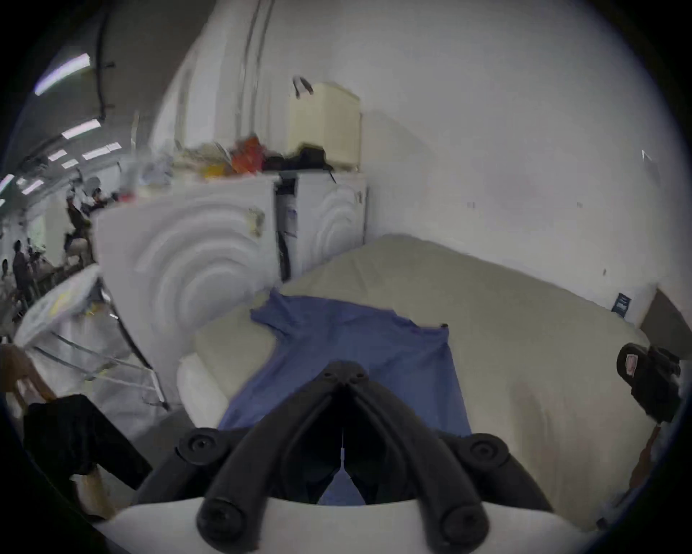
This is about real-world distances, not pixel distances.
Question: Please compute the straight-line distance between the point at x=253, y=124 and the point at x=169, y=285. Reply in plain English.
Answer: Between the point at x=253, y=124 and the point at x=169, y=285, the distance is 135 centimeters.

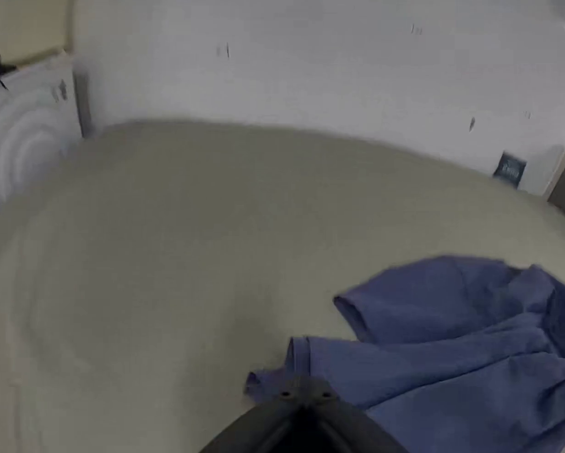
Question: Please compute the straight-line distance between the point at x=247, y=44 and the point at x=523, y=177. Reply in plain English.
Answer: Between the point at x=247, y=44 and the point at x=523, y=177, the distance is 103 centimeters.

